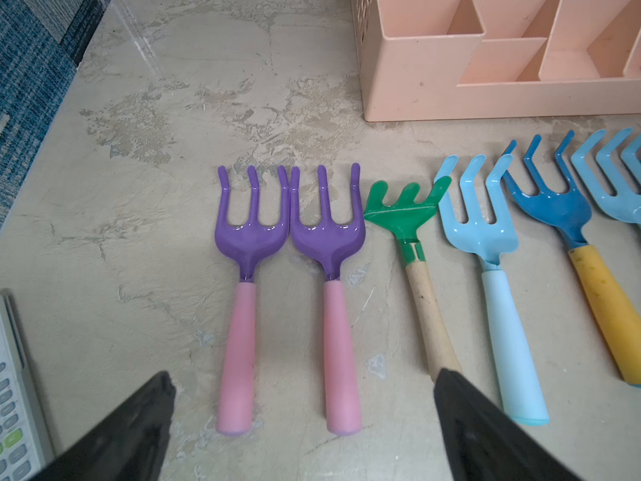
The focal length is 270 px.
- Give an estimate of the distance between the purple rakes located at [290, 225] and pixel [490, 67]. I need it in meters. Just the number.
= 0.251
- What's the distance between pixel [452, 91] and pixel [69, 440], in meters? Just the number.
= 0.434
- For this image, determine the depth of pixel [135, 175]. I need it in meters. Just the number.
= 0.288
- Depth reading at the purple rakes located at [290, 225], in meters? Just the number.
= 0.264
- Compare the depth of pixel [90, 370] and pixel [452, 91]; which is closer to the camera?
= pixel [90, 370]
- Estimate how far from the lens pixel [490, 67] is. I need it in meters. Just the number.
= 0.274
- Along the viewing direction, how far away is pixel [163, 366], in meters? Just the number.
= 0.221
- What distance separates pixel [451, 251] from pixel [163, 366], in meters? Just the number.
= 0.270
